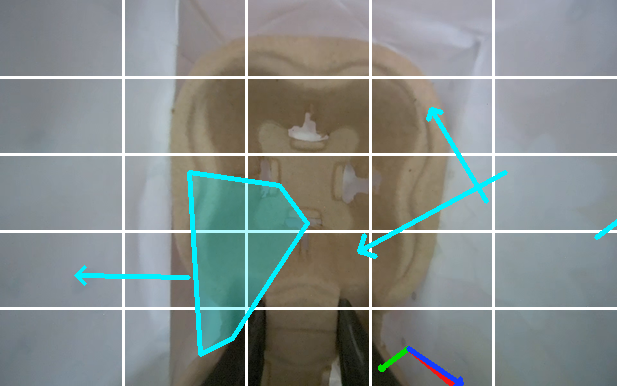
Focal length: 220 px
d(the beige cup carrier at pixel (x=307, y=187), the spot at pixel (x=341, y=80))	64 mm
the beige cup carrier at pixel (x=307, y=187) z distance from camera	133 mm
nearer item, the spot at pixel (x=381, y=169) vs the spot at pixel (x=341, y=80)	the spot at pixel (x=341, y=80)
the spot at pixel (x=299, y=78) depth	83 mm
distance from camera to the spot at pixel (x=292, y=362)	90 mm
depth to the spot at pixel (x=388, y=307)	86 mm
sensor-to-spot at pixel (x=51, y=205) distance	187 mm
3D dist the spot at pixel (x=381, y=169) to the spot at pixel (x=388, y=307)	55 mm
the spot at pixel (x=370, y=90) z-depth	86 mm
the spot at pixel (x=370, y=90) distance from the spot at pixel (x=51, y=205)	269 mm
